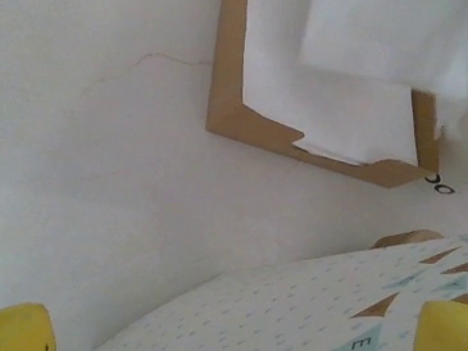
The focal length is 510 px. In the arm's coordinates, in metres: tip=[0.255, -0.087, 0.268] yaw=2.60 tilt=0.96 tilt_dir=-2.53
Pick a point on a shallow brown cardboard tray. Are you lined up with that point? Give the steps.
Shallow brown cardboard tray: at (230, 118)
Where the gripper would land, going straight down: (21, 346)
Error right in the image ≈ 0.125 m
Error up in the image ≈ 0.161 m
Image right, in the arm's axes = (cos(yaw), sin(yaw)) = (cos(2.60), sin(2.60)) = (-0.857, 0.516)
Image up, in the arm's axes = (-sin(yaw), cos(yaw)) = (-0.516, -0.857)
Move = error right × image right + error up × image up = 0.125 × (-0.857, 0.516) + 0.161 × (-0.516, -0.857) = (-0.190, -0.073) m
Goal = tip + move = (0.255, -0.087) + (-0.190, -0.073) = (0.065, -0.160) m
Distance to move = √((-0.190)² + (-0.073)²) = 0.204 m
Lined up (within 0.02 m)? 0.204 ≥ 0.02, so no
